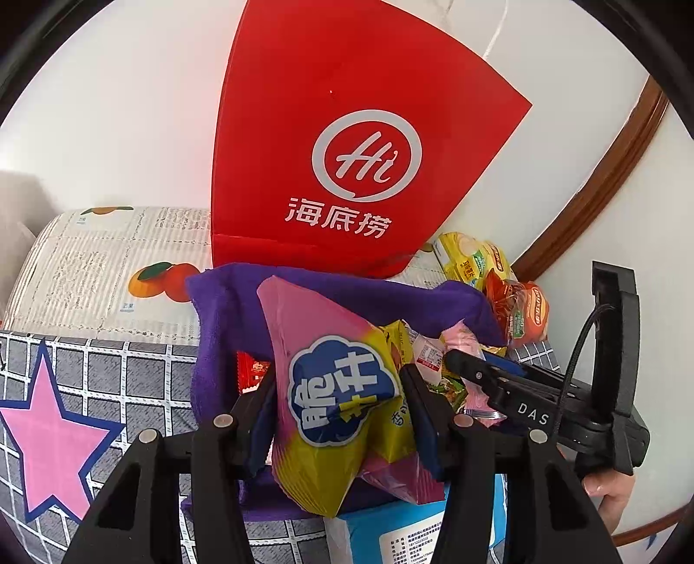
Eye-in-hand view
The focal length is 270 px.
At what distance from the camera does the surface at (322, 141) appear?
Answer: 6.4in
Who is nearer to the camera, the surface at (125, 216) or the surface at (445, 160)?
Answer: the surface at (445, 160)
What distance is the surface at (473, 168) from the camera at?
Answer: 7.7in
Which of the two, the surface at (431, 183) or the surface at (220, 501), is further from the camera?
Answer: the surface at (431, 183)
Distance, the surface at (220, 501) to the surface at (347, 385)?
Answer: 2.0in
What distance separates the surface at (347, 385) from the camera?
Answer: 3.2in
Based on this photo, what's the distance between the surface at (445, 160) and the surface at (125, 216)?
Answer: 14.4in
